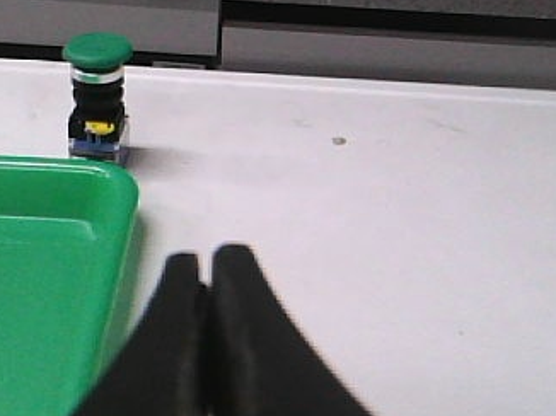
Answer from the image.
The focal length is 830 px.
the green button horizontal side vs hand = left
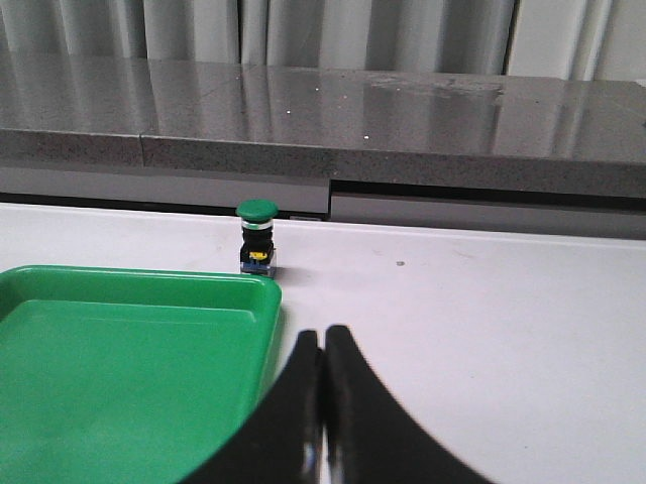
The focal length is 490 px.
the green button horizontal side vs hand = left
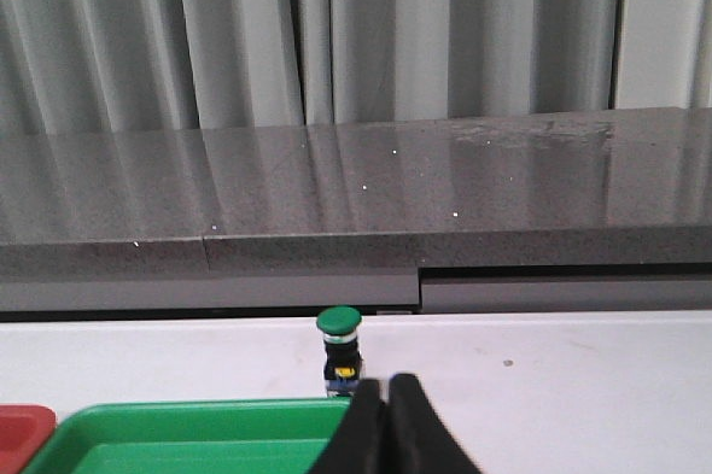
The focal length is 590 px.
the green button horizontal side vs hand = left
